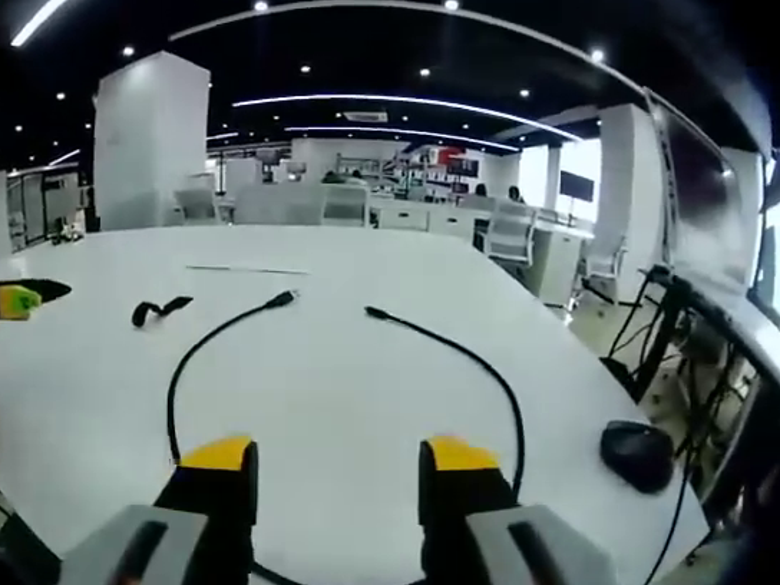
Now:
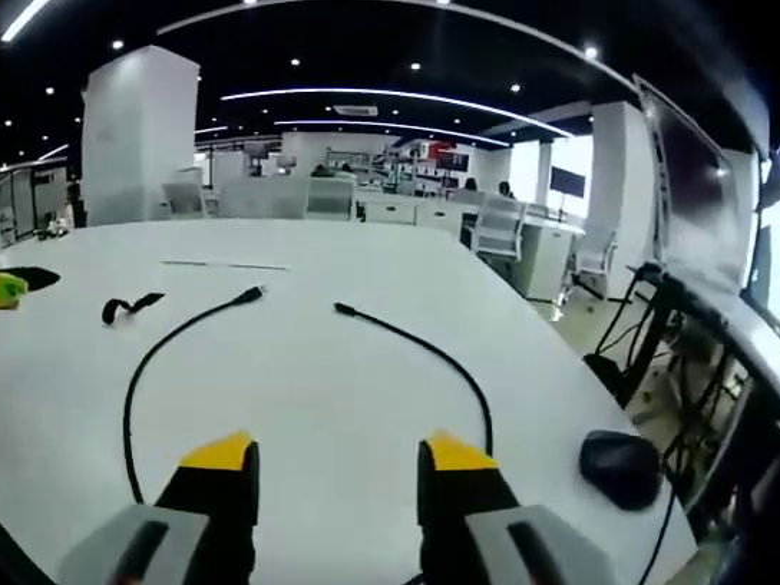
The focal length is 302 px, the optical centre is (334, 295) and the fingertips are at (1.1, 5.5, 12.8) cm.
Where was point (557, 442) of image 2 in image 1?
[577, 433]
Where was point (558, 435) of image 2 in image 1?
[578, 427]
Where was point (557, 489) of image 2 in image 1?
[579, 475]
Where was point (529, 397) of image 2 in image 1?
[551, 393]
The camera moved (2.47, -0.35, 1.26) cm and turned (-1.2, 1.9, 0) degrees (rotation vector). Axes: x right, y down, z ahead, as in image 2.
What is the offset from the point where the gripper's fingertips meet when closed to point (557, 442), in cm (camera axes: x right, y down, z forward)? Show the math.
In image 1: (577, 433)
Lens distortion: too large to triangulate
Estimated depth ≈ 18.3 cm
Right of the camera ≈ 19.1 cm
Down from the camera ≈ 12.5 cm
Offset = (right, down, depth) − fingertips = (19.1, 12.5, 18.3) − (1.1, 5.5, 12.8) = (18.0, 7.0, 5.5) cm
If I closed now, would that point be between the fingertips? no
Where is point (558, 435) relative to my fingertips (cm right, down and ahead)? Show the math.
In image 1: (578, 427)
Lens distortion: too large to triangulate
Estimated depth ≈ 19.0 cm
Right of the camera ≈ 19.7 cm
Down from the camera ≈ 12.3 cm
Offset = (right, down, depth) − fingertips = (19.7, 12.3, 19.0) − (1.1, 5.5, 12.8) = (18.6, 6.8, 6.2) cm
If I closed now, would that point be between the fingertips? no
